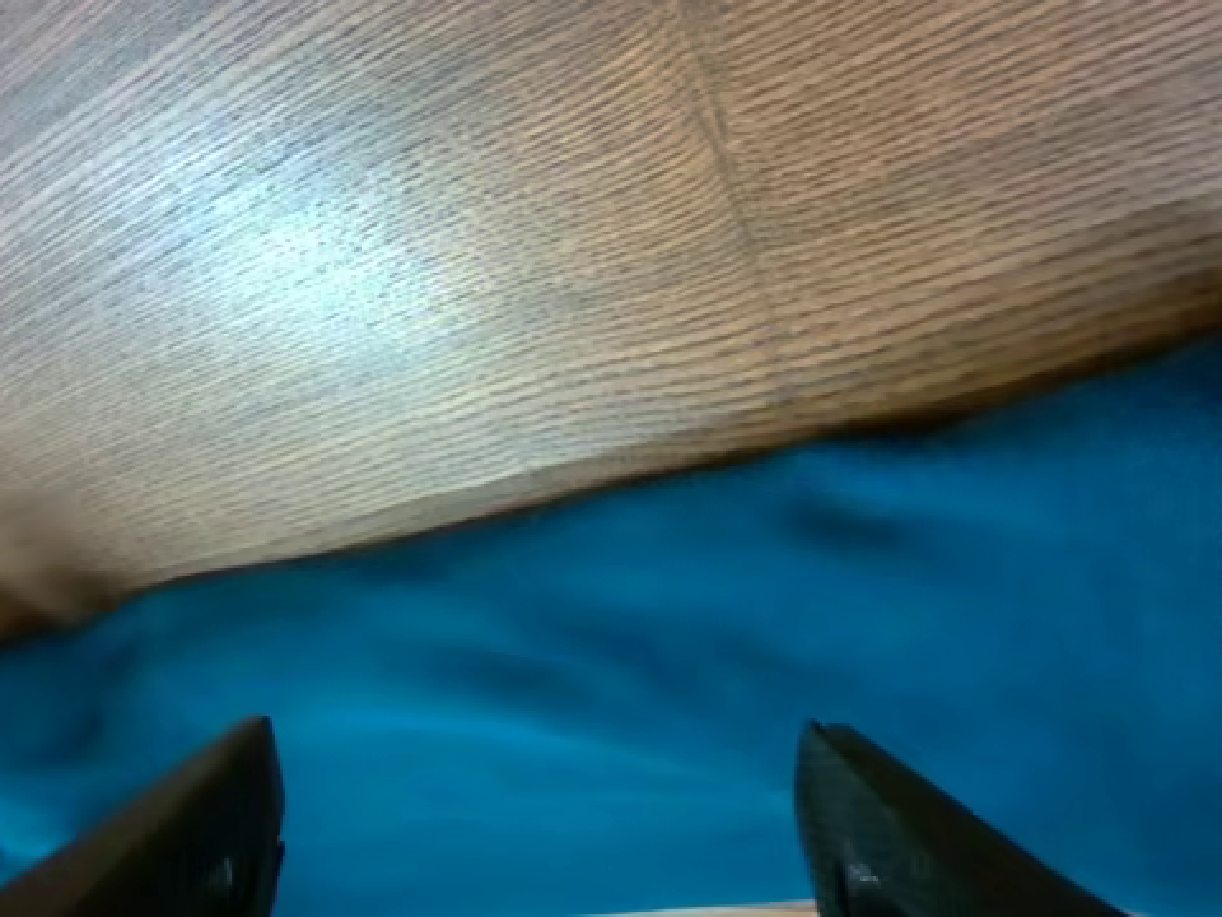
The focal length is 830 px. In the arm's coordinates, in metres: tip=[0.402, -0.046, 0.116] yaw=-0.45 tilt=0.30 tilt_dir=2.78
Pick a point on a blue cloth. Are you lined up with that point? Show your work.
Blue cloth: at (1055, 587)
Where the gripper would land: (714, 382)
Error right in the picture ≈ 0.075 m
Error up in the picture ≈ -0.022 m
Picture right, in the arm's axes = (cos(yaw), sin(yaw)) = (cos(-0.45), sin(-0.45)) = (0.900, -0.435)
Picture up, in the arm's axes = (-sin(yaw), cos(yaw)) = (0.435, 0.900)
Move = error right · picture right + error up · picture up = 0.075 · (0.900, -0.435) + (-0.022) · (0.435, 0.900) = (0.058, -0.052) m
Goal = tip + move = (0.402, -0.046) + (0.058, -0.052) = (0.460, -0.098) m
Length of the move = √(0.058² + (-0.052)²) = 0.078 m
Lined up (within 0.02 m)? 0.078 ≥ 0.02, so no
